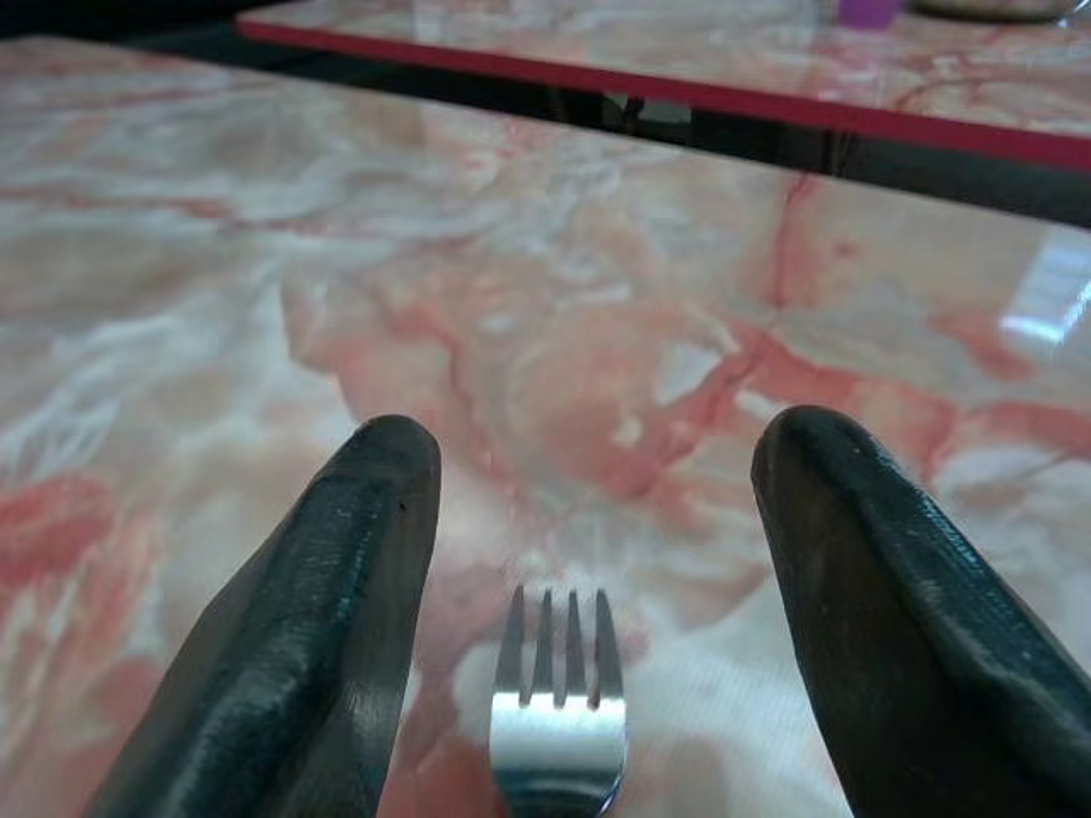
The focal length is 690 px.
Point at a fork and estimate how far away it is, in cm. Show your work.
Location: (558, 745)
Edge pixels: (491, 702), (624, 702)
Size in pixels = 624 − 491 = 133 px
True size ≈ 2.6 cm
Distance = focal length × true size ÷ size in pixels = 690 × 2.6 ÷ 133 = 13.5 cm
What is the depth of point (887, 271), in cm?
28.4
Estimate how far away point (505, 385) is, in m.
0.226
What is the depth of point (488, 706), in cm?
14.2
